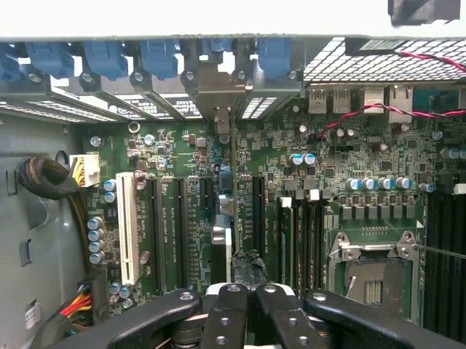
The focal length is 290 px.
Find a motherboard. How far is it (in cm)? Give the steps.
Position in the image: (324, 207)
Endpoints: (88, 203), (426, 213)
Apparent size = √((426 − 88)² + (213 − 203)²) = 338 px
Real size ≈ 27.3 cm
Depth = focal length × real size ÷ apparent size = 290 × 27.3 ÷ 338 = 23.4 cm
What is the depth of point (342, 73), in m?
0.17
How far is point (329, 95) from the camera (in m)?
0.21
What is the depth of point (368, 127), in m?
0.23
